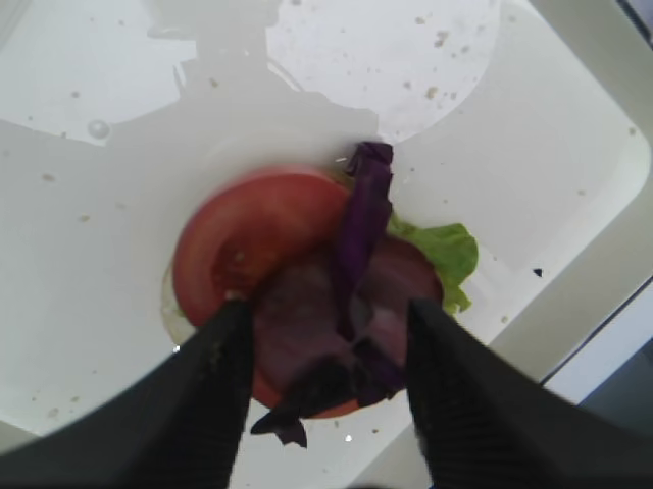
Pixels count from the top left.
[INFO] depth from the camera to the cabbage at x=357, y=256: 13.9 centimetres.
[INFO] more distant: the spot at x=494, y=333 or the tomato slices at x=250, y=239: The spot at x=494, y=333.
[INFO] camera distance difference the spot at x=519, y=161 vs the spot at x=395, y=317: 3.1 centimetres.
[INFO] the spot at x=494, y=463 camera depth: 6.6 centimetres.
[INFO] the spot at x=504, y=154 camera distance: 17.9 centimetres.
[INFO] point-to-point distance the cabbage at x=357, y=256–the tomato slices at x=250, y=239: 3.1 centimetres.
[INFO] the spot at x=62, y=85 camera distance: 14.6 centimetres.
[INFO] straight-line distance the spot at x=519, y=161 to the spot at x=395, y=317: 7.7 centimetres.
